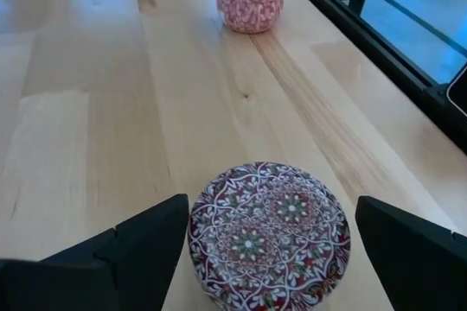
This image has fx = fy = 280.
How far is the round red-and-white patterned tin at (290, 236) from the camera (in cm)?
10.6
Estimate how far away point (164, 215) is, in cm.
8.4
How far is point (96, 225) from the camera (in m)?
0.147
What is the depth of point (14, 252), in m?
0.137
